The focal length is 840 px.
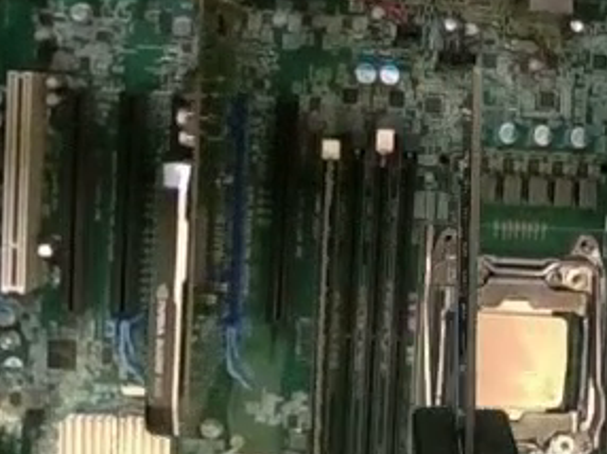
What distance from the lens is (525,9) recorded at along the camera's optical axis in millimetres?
323

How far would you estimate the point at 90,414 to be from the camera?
35.0 cm

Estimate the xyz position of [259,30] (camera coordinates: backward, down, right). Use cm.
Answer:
(-33.4, -7.9, -1.7)

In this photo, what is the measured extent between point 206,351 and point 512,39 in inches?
6.65

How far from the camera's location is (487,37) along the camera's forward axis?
0.33 meters

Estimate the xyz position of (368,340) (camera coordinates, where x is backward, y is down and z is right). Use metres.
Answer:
(-0.341, 0.046, 0.027)

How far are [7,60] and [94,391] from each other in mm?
137

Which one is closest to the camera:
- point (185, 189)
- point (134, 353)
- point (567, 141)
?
point (185, 189)

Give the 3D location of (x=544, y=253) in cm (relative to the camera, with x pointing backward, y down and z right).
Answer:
(-33.5, 1.1, 9.9)

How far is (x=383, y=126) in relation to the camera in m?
0.33

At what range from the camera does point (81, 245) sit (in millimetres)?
340

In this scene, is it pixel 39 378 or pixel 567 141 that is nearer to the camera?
pixel 567 141

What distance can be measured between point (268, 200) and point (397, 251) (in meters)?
0.06

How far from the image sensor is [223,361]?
1.122 ft

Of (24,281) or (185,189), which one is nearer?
(185,189)

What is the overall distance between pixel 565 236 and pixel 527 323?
3.9 cm

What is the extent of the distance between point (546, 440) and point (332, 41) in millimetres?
185

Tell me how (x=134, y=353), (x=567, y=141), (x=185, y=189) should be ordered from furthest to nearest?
1. (x=134, y=353)
2. (x=567, y=141)
3. (x=185, y=189)

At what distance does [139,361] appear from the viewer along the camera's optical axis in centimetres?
35.1

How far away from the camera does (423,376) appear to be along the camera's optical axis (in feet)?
1.12

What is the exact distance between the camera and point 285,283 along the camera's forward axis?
34.0 cm
